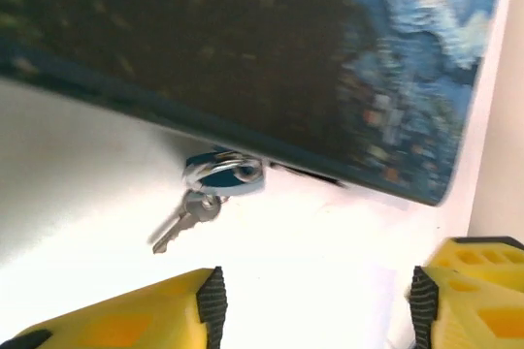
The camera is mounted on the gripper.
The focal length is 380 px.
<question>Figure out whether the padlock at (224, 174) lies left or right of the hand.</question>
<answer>left</answer>
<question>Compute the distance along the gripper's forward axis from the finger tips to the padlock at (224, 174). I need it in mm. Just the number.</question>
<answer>53</answer>
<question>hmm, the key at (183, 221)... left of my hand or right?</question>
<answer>left</answer>
